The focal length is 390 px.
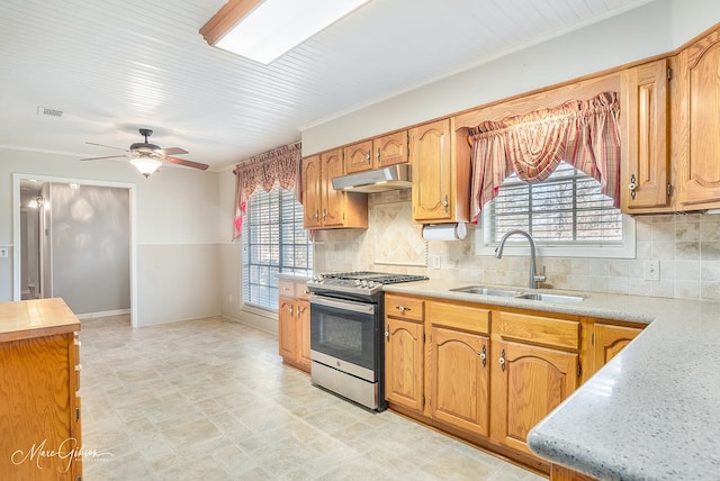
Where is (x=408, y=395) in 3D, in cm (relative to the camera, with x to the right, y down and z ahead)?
(34, 108, 273)

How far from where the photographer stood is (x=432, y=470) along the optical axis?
85.2 inches

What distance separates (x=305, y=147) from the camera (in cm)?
413

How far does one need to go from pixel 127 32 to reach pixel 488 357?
281 cm

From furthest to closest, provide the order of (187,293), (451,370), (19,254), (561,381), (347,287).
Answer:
1. (187,293)
2. (19,254)
3. (347,287)
4. (451,370)
5. (561,381)

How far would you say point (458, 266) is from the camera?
3090 millimetres

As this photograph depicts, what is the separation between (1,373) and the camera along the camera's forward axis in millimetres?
1630

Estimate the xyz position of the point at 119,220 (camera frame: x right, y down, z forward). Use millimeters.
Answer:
(-4187, -343, 6805)

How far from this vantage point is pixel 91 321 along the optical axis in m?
6.14

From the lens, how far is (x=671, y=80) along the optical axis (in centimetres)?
191

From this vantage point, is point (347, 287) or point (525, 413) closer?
point (525, 413)

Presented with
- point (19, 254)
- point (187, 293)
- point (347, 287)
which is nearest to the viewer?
point (347, 287)

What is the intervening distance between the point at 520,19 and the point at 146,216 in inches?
219

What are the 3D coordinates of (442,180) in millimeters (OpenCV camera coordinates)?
(602, -438, 2840)

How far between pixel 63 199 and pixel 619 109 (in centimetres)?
748

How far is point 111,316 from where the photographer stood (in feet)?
21.6

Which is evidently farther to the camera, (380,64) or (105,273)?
(105,273)

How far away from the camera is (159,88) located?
120 inches

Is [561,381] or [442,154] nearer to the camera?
[561,381]

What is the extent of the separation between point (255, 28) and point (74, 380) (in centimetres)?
193

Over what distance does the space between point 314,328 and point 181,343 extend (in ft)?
7.78

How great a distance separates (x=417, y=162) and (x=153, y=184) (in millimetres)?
4596

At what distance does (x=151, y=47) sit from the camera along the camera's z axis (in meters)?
2.42
